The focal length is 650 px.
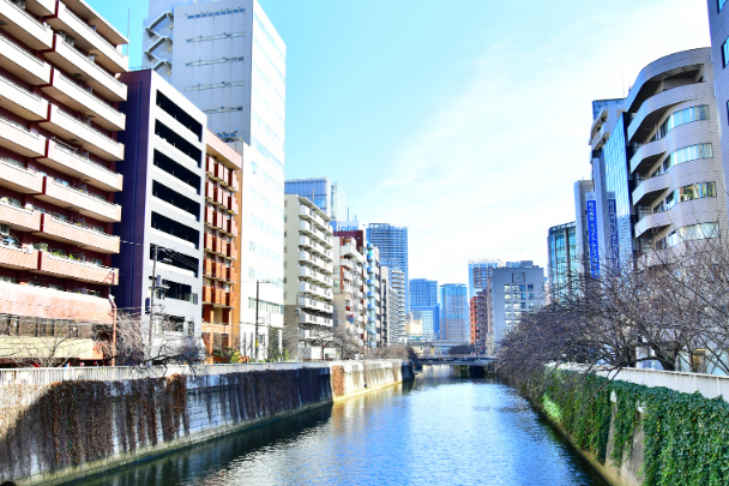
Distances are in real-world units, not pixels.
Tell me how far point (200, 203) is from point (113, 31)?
1805 centimetres

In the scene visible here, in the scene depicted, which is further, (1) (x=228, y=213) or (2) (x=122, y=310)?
(1) (x=228, y=213)

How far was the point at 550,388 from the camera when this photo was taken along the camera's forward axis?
5386 centimetres

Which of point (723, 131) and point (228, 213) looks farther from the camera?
point (228, 213)

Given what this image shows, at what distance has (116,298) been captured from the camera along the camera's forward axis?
52144 mm

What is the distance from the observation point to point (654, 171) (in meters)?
60.9

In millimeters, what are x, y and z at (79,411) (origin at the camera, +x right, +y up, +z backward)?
(-12306, -7250, -27434)

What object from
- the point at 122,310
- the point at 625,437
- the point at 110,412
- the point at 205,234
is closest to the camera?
the point at 625,437

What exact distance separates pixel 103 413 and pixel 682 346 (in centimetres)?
2584

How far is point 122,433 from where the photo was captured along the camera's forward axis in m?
30.8

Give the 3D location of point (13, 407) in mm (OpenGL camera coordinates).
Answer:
(-13057, -6111, -23515)

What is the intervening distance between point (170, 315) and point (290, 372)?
11.9 m

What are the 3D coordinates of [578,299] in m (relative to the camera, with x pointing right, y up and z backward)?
(11.36, -3.02, -35.39)

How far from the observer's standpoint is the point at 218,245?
235 ft

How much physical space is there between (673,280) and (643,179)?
39087 mm

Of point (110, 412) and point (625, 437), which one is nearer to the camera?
point (625, 437)

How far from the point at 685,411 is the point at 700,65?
4416cm

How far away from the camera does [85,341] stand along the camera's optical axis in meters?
43.8

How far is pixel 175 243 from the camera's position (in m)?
59.2

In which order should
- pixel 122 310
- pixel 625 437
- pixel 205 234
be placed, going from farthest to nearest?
pixel 205 234
pixel 122 310
pixel 625 437

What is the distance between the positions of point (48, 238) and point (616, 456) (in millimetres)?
39094

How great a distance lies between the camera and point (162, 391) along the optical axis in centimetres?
3532

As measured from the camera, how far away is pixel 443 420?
2123 inches
